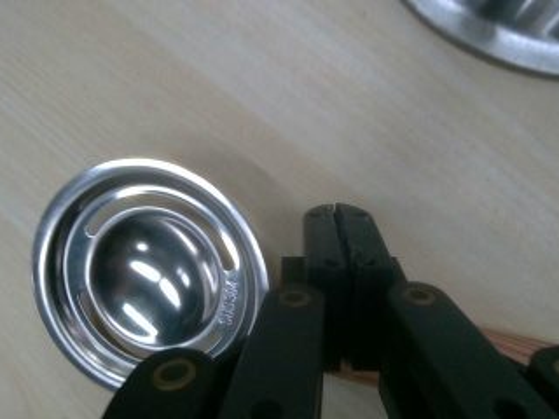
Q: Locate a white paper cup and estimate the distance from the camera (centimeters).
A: This image doesn't seem to have a white paper cup in it.
Q: what depth is pixel column 283, row 231 at
(Unit: centimeters) Answer in a sentence.
A: Its depth is about 12.2 cm.
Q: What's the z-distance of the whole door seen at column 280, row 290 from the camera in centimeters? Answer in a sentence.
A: I can't tell, because I don't see any whole door.
Q: Find the depth of the small round metal dish seen at column 149, row 267. (Unit: centimeters) Tell me briefly.
A: Around 12.2 cm.
